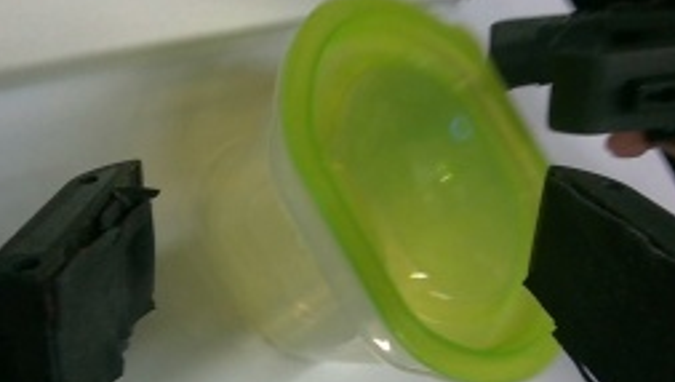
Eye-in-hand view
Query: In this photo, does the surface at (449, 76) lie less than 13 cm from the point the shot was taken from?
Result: No
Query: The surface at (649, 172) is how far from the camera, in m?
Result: 0.438 m, roughly.
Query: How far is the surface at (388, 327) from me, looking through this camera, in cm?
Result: Close to 11.7 cm.
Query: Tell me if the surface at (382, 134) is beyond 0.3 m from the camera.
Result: No
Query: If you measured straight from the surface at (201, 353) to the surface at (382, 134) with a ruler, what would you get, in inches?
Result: Straight line: 3.0 in.
